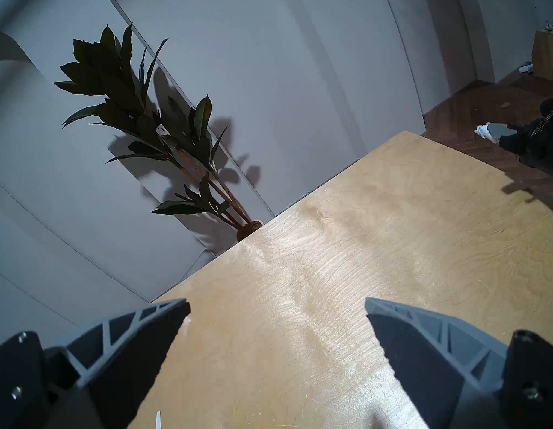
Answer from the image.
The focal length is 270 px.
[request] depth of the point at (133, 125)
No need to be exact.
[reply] 116 cm
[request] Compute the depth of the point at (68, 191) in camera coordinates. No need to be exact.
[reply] 155 cm
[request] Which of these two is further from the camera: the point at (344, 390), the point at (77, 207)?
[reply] the point at (77, 207)
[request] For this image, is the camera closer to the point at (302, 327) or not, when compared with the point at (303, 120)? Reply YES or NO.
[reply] YES
